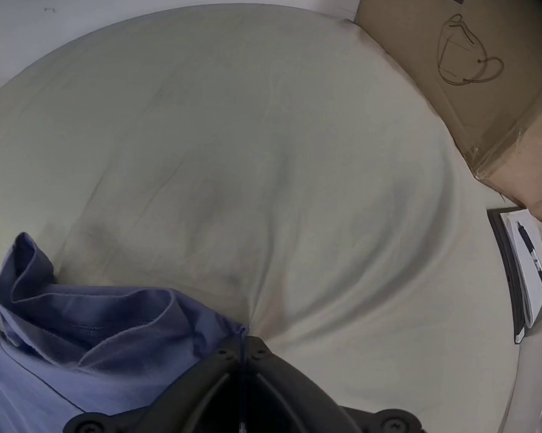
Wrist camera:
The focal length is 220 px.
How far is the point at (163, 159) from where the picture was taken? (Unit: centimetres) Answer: 13.9 centimetres
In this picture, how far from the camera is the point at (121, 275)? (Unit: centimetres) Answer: 10.2 centimetres
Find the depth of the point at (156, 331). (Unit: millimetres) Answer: 104 millimetres
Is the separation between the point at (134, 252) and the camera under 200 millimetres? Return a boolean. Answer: True
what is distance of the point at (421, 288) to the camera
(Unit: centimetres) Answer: 12.6 centimetres
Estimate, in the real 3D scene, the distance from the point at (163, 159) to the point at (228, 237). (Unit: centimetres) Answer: 7.6 centimetres
